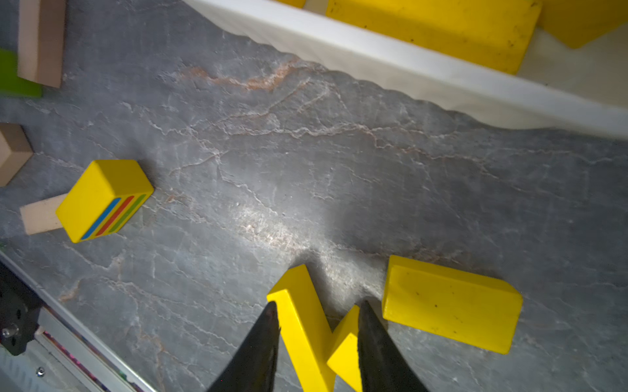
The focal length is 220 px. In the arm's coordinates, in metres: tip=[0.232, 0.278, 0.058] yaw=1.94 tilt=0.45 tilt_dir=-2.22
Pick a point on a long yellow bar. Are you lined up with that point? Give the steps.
Long yellow bar: at (306, 325)
Where the gripper would land: (334, 270)
Error right in the image ≈ -0.011 m
Error up in the image ≈ -0.019 m
Image right, in the arm's axes = (cos(yaw), sin(yaw)) = (cos(1.94), sin(1.94)) = (-0.361, 0.933)
Image up, in the arm's axes = (-sin(yaw), cos(yaw)) = (-0.933, -0.361)
Move = error right × image right + error up × image up = -0.011 × (-0.361, 0.933) + (-0.019) × (-0.933, -0.361) = (0.022, -0.003) m
Target = tip + move = (0.232, 0.278) + (0.022, -0.003) = (0.254, 0.275) m
Distance to move = √(0.022² + (-0.003)²) = 0.022 m
Lined up (within 0.02 m)? 0.022 ≥ 0.02, so no
